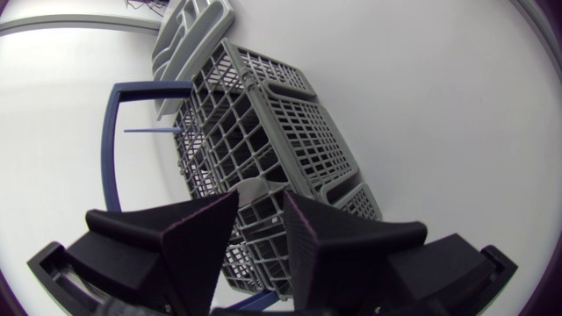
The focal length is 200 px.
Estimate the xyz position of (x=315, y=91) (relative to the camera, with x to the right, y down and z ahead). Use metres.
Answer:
(0.052, -0.063, 0.233)

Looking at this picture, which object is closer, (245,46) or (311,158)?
(311,158)

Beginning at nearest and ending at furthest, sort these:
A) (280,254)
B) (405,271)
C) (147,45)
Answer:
(405,271)
(280,254)
(147,45)

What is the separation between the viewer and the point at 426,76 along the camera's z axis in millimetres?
147

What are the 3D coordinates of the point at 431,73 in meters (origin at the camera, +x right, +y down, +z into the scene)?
(0.158, -0.070, 0.142)

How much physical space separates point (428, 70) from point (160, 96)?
10.64 inches

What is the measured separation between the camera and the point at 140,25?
2.101ft

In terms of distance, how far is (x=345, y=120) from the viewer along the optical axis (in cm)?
21.1

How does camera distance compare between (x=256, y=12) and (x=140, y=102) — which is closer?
(x=256, y=12)

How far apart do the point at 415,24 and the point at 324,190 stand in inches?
7.84

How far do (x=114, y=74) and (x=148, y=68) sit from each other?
0.208 m

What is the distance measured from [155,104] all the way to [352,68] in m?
0.507

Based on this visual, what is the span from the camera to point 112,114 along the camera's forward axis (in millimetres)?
118

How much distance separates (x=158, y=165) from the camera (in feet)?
2.104

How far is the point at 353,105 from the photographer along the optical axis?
20.4 centimetres

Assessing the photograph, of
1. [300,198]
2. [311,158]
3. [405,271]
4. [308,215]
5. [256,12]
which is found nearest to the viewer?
[405,271]

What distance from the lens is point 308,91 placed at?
217 mm

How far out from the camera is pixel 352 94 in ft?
0.666

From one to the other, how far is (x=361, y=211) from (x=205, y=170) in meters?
0.153

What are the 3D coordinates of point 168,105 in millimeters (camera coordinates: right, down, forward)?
(-267, -96, 453)

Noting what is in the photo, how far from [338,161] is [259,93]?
95 mm

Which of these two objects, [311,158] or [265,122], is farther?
[311,158]

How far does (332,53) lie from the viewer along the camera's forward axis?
0.702 feet
